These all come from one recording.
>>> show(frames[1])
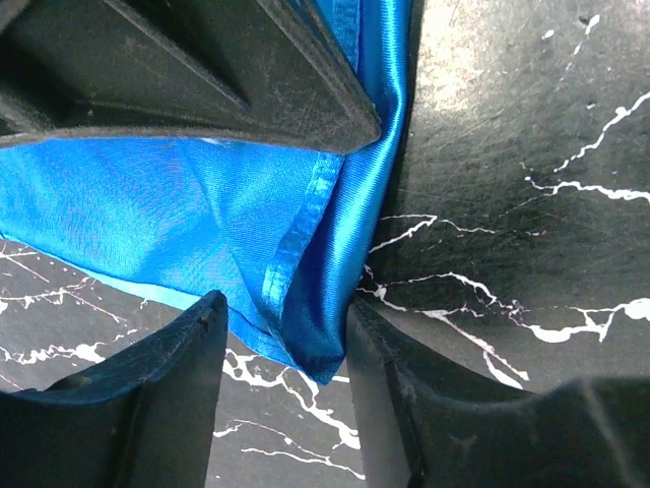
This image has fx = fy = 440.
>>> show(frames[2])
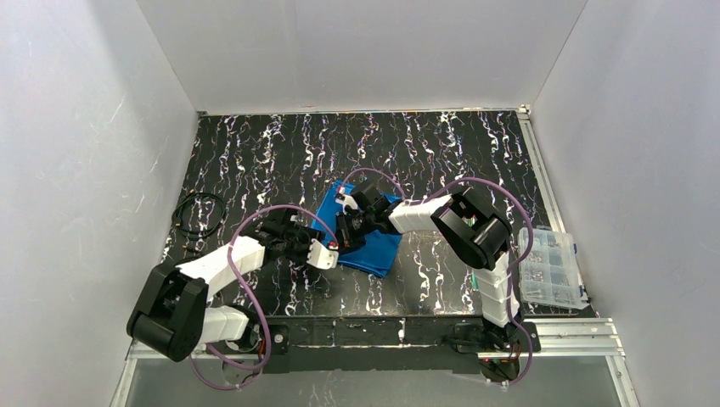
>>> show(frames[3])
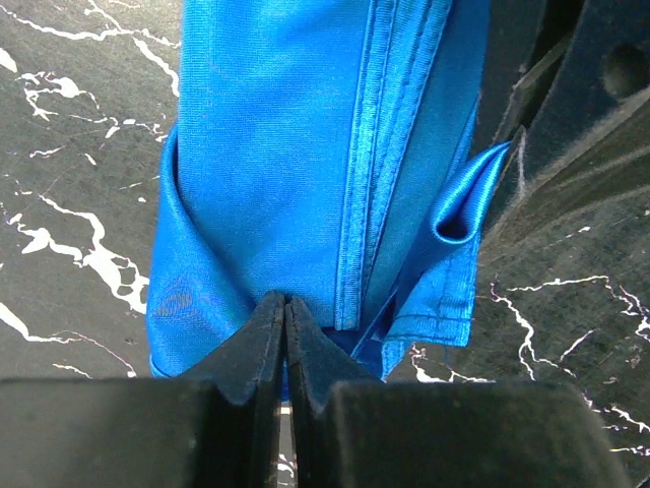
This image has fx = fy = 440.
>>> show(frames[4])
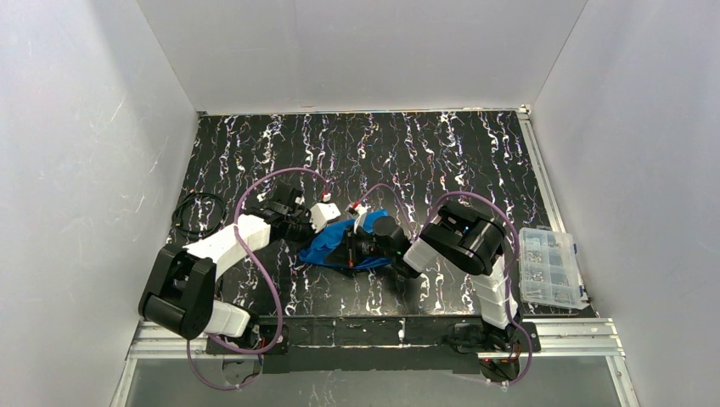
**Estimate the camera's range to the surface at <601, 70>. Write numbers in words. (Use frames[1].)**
Eleven centimetres.

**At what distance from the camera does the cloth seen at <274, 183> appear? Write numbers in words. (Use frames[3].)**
Fourteen centimetres.

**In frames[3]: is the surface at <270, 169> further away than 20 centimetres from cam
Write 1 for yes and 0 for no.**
0

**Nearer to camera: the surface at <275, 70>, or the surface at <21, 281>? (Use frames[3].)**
The surface at <275, 70>.

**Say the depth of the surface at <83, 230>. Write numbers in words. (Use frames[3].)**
Fifteen centimetres.

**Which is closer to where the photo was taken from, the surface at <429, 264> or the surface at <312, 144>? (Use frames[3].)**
The surface at <429, 264>.

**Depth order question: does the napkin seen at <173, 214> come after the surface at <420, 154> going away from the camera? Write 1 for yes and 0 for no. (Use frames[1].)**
1

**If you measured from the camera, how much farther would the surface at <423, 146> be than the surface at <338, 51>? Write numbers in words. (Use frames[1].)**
Two centimetres.

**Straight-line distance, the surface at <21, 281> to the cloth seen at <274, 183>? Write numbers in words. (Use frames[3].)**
Eleven centimetres.

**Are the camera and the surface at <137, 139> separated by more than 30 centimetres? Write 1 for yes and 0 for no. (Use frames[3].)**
0

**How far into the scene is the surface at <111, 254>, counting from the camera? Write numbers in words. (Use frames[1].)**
Nineteen centimetres.

